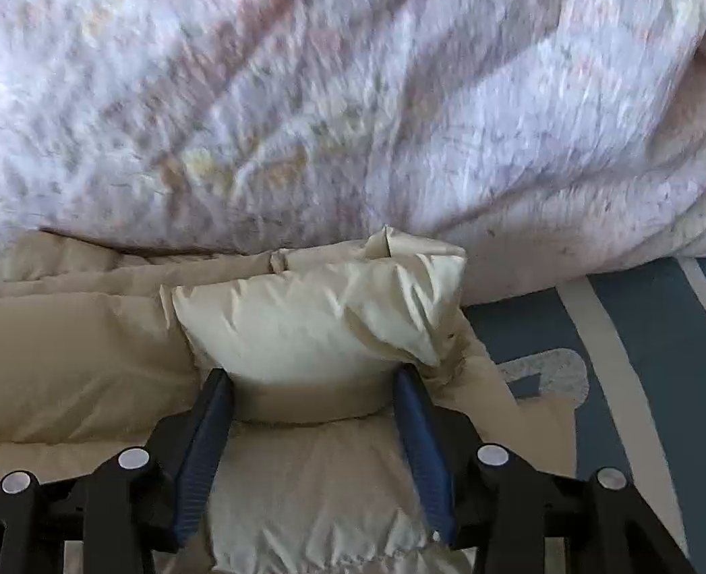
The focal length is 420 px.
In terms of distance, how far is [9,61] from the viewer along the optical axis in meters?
0.093

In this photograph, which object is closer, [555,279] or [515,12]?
[515,12]

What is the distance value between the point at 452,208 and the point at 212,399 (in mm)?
110

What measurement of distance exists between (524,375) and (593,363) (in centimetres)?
4.3

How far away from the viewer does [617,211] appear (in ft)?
0.529

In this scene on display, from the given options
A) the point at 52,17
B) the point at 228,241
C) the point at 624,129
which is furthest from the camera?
the point at 228,241

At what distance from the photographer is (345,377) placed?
0.107m

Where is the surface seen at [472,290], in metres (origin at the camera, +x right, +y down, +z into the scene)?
(0.053, 0.002, 0.180)

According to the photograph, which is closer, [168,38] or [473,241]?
[168,38]

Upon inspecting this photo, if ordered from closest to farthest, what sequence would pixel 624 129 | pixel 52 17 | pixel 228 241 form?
pixel 52 17, pixel 624 129, pixel 228 241

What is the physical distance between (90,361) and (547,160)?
164 millimetres

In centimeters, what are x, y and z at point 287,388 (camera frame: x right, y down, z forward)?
(-1.7, 2.7, 10.8)

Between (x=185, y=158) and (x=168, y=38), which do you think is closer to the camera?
(x=168, y=38)

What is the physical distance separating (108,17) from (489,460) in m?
0.153

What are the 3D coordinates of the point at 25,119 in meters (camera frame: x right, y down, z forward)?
(-0.120, -0.062, 0.109)

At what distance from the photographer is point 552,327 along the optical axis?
19.3 cm

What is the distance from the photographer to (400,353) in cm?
10.8

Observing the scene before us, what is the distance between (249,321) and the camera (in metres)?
0.107

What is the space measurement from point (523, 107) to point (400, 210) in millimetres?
61

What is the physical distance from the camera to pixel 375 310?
10.4 centimetres

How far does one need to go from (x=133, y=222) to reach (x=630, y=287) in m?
0.266

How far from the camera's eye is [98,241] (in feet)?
0.482

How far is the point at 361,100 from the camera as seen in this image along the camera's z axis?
0.122 meters
